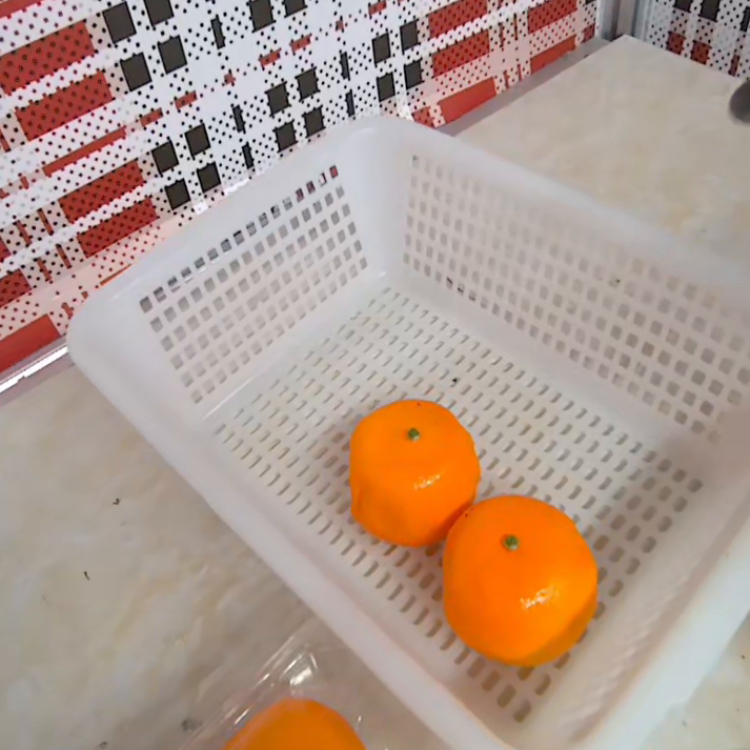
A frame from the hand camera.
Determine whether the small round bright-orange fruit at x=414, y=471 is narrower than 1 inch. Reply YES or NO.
NO

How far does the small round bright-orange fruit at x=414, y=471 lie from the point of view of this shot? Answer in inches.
14.5 inches

